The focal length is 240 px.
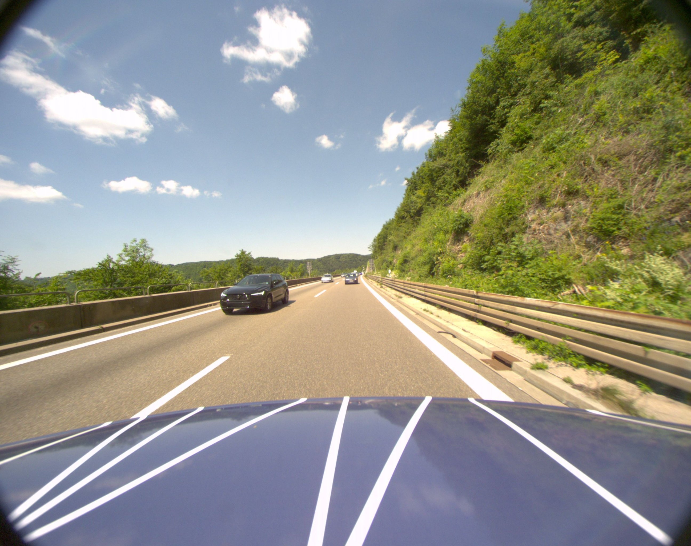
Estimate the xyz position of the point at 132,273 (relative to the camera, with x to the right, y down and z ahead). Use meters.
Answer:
(-15.10, -0.15, 17.11)

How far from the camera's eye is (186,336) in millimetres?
6913

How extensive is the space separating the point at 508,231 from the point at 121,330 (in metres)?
13.5

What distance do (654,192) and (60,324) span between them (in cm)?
1515

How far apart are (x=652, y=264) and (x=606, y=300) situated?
114 cm

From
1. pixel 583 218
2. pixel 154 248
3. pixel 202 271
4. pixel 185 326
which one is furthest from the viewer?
pixel 202 271

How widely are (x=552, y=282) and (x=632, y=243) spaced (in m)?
1.59

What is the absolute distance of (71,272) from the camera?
16248 mm

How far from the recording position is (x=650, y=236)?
493 centimetres

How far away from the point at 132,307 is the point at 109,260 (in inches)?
409

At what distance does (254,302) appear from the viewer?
950 cm

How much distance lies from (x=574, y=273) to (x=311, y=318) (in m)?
7.74

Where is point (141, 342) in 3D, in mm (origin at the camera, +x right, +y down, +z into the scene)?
(-5451, 1771, 6444)

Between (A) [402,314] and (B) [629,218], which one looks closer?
(B) [629,218]

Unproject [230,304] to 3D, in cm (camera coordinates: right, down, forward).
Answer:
(-444, 109, 926)

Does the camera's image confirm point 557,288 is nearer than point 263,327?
Yes

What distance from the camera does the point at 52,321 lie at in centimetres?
646

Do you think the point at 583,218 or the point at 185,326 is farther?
the point at 185,326

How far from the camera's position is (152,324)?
28.6 feet

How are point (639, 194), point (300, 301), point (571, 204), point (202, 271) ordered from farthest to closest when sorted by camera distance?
point (202, 271) > point (300, 301) > point (571, 204) > point (639, 194)

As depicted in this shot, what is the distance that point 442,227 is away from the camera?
632 inches

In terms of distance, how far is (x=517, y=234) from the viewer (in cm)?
822

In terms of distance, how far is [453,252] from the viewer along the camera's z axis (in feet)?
46.2
